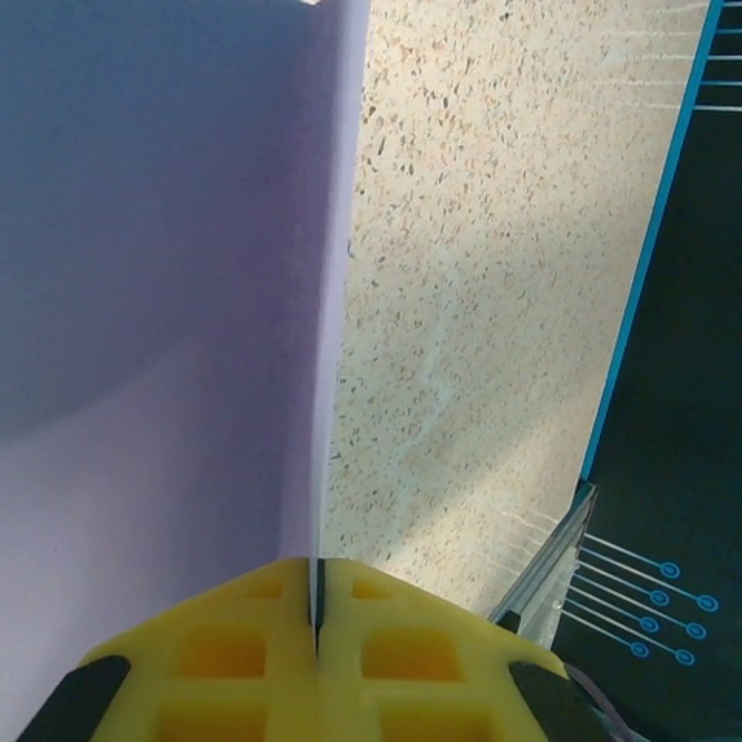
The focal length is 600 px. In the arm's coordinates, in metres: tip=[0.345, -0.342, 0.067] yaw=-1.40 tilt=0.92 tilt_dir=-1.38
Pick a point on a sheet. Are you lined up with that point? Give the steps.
Sheet: pixel (93, 309)
Going straight down, the gripper lands at: (109, 465)
Offset right in the image ≈ 0.003 m
Offset up in the image ≈ 0.033 m
Image right, in the arm's axes = (cos(yaw), sin(yaw)) = (cos(-1.40), sin(-1.40)) = (0.170, -0.985)
Image up, in the arm's axes = (-sin(yaw), cos(yaw)) = (0.985, 0.170)
Move = offset right × image right + offset up × image up = 0.003 × (0.170, -0.985) + 0.033 × (0.985, 0.170) = (0.033, 0.003) m
Goal = tip + move = (0.345, -0.342) + (0.033, 0.003) = (0.378, -0.339) m
Length of the move = √(0.033² + 0.003²) = 0.033 m
Lined up (within 0.02 m)? 0.033 ≥ 0.02, so no
